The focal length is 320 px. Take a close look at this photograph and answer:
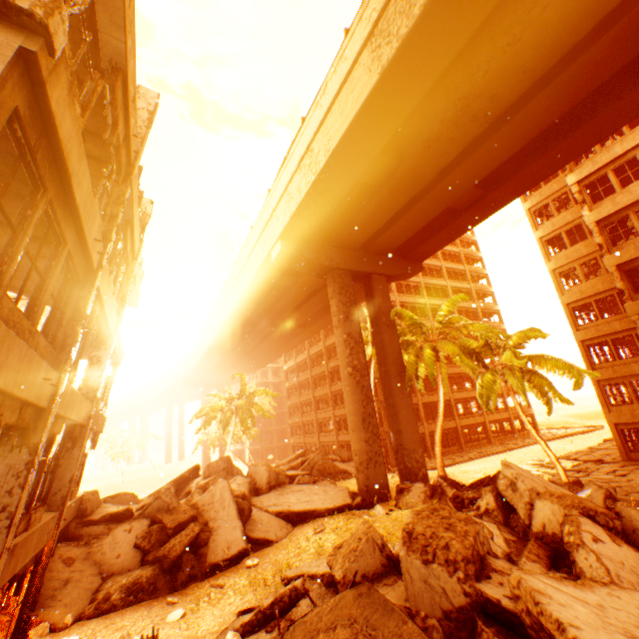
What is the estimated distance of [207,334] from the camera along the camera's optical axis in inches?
1524

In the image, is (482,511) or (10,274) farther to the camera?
(482,511)

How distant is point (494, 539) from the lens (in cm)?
702

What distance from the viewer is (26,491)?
5629 millimetres

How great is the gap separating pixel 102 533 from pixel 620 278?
1110 inches

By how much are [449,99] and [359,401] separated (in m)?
14.6

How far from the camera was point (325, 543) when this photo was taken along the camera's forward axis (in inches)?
438

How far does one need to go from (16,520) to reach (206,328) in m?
34.6

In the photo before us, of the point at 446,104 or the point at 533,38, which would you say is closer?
the point at 533,38

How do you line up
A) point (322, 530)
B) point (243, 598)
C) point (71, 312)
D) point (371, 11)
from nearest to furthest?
point (71, 312) < point (243, 598) < point (371, 11) < point (322, 530)

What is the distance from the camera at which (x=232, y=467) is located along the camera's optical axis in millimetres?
19812

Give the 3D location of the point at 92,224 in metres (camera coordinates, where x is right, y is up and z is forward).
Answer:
(-4.42, 1.85, 6.21)

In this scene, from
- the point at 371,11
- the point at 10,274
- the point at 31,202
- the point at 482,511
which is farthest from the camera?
the point at 371,11

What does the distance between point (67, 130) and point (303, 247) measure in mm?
15568

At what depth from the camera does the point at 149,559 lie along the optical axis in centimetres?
1032

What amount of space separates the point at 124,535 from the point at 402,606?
452 inches

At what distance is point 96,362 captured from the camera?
35.7ft

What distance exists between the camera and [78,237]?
6.00 meters

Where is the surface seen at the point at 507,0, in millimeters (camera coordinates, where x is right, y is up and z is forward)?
(6098, 10335, 10352)

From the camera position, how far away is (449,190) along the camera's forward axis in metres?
16.8

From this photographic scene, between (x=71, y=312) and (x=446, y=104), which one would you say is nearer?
(x=71, y=312)

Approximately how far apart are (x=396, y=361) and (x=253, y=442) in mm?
55680

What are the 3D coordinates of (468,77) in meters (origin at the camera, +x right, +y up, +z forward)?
(5.48, 8.89, 11.73)
